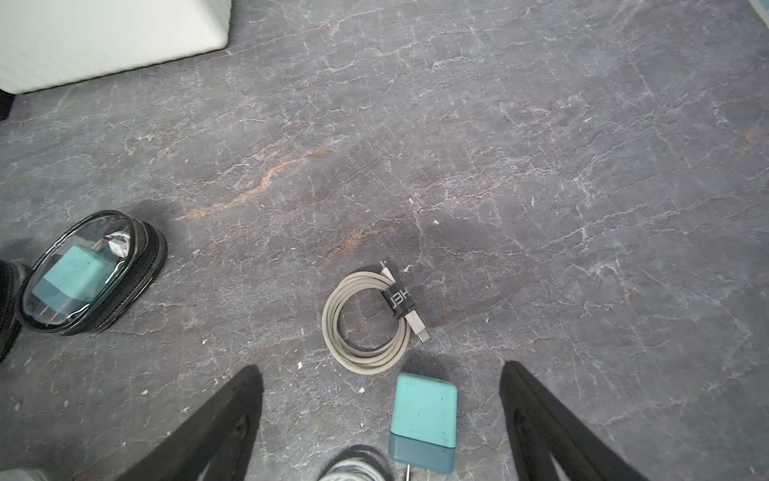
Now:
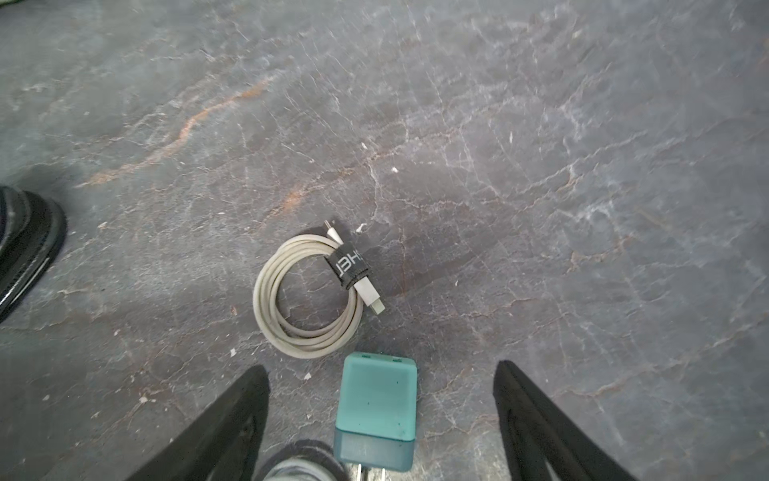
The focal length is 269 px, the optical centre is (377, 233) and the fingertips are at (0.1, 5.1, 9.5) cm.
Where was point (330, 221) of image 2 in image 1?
[383, 261]
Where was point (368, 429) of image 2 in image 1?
[418, 435]
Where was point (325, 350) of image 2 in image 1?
[379, 369]
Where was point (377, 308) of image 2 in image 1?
[422, 337]
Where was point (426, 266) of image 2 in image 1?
[461, 304]
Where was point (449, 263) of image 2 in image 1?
[481, 303]
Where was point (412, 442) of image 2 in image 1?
[454, 449]
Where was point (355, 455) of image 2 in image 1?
[407, 457]
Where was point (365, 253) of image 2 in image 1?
[411, 290]
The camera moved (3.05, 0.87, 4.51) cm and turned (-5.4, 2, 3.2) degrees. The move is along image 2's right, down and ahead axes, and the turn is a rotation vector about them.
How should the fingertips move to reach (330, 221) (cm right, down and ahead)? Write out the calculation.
Same point in image 1: (383, 261)
Lens distortion: small
With the camera's turn undone = (383, 261) rotated by (5.4, -2, -3.2) degrees = (374, 235)
Shift in x = 374 − 330 = 44 px
Pixels from centre = 374 − 377 = -3 px
Depth = (focal length × move right − pixels from centre × move ahead) / shift = (269 × 3.05 − (-3) × 4.51) / 44 = (820.45 − (-13.53)) / 44 = 833.98 / 44 = 19.0 cm
Right of the camera = (x − centre x) × depth / focal length = (330 − 377) × 19.0 / 269 = -3.3 cm
Down from the camera = (y − centre y) × depth / focal length = (221 − 233) × 19.0 / 269 = -0.8 cm
From the fingertips = (right, down, depth) − fingertips = (-3.3, -0.8, 19.0) − (0.1, 5.1, 9.5) = (-3.4, -5.9, 9.5) cm
Would the fingertips close on that exact spot? no
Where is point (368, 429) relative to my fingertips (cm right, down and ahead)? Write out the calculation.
Same point in image 1: (418, 435)
Lens distortion: small
With the camera's turn undone = (418, 435) rotated by (5.4, -2, -3.2) degrees = (416, 395)
Shift in x = 416 − 368 = 48 px
Pixels from centre = 416 − 377 = 39 px
Depth = (focal length × move right − pixels from centre × move ahead) / shift = (269 × 3.05 − 39 × 4.51) / 48 = (820.45 − 175.89) / 48 = 644.56 / 48 = 13.4 cm
Right of the camera ≈ -0.5 cm
Down from the camera ≈ 9.1 cm
From the fingertips = (right, down, depth) − fingertips = (-0.5, 9.1, 13.4) − (0.1, 5.1, 9.5) = (-0.6, 4.0, 3.9) cm
Would the fingertips close on that exact spot? no
